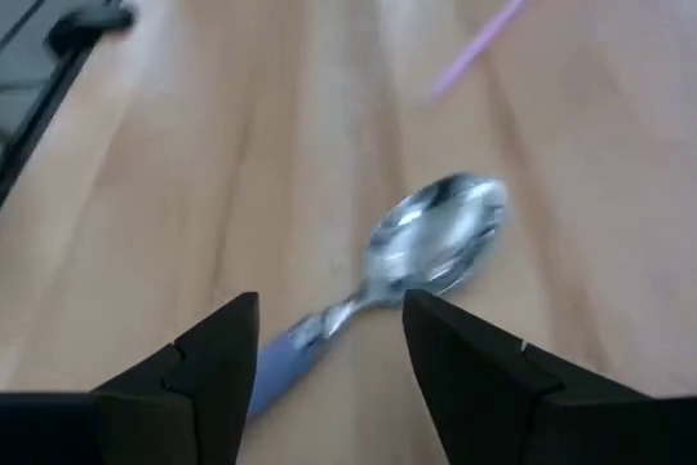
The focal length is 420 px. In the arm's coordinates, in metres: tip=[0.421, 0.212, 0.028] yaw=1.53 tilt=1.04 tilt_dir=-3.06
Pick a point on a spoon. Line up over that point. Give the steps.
Spoon: pixel (433, 237)
Going straight down, the gripper lands at: (340, 349)
Error right in the image ≈ 0.034 m
Error up in the image ≈ 0.032 m
Image right, in the arm's axes = (cos(yaw), sin(yaw)) = (cos(1.53), sin(1.53)) = (0.041, 0.999)
Image up, in the arm's axes = (-sin(yaw), cos(yaw)) = (-0.999, 0.041)
Move = error right × image right + error up × image up = 0.034 × (0.041, 0.999) + 0.032 × (-0.999, 0.041) = (-0.031, 0.035) m
Goal = tip + move = (0.421, 0.212) + (-0.031, 0.035) = (0.390, 0.247) m
Length of the move = √((-0.031)² + 0.035²) = 0.047 m
Already lined up (within 0.02 m)? 0.047 ≥ 0.02, so no
